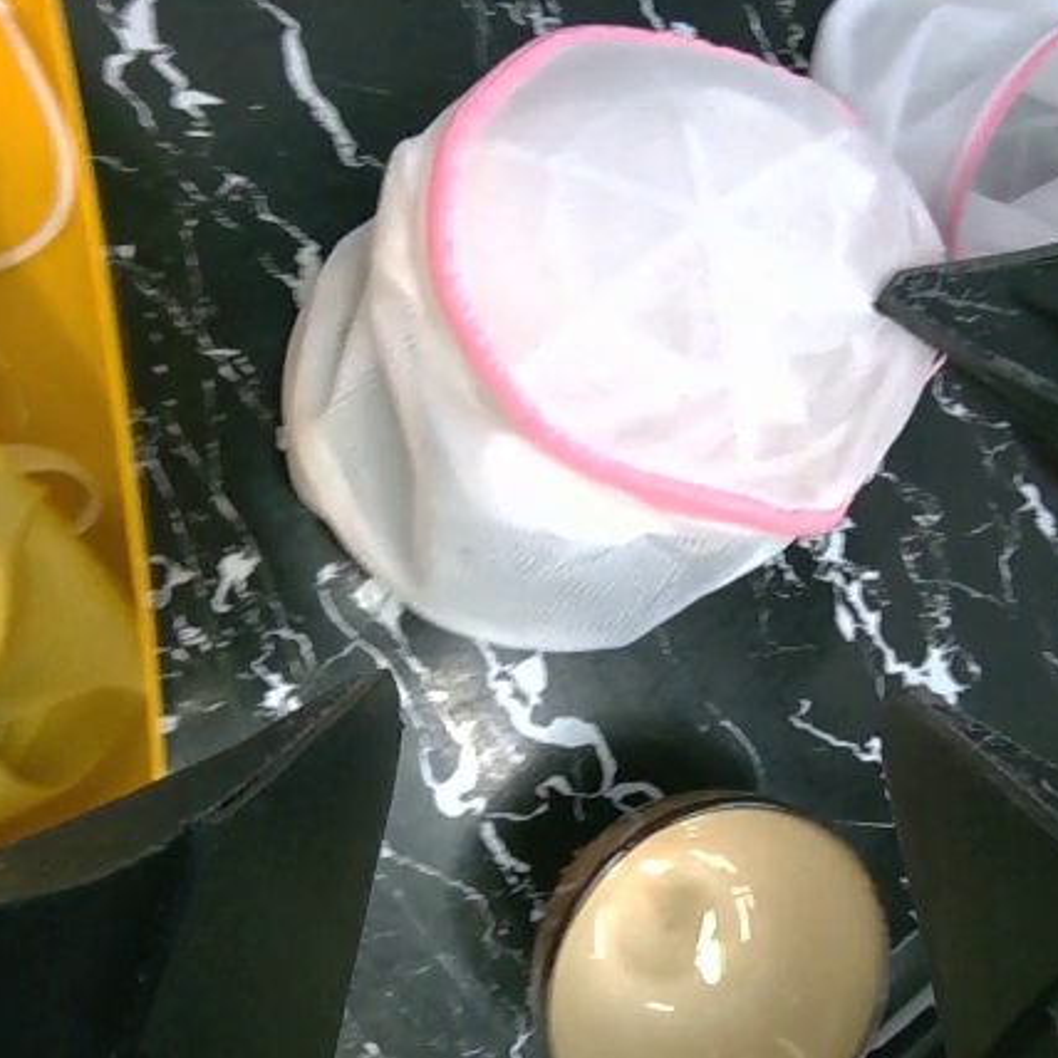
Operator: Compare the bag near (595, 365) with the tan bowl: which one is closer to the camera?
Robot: The bag
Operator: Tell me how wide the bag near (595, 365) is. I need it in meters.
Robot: ~0.157 m
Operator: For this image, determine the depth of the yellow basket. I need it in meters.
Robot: ~0.303 m
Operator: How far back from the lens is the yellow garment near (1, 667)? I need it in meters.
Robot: ~0.264 m
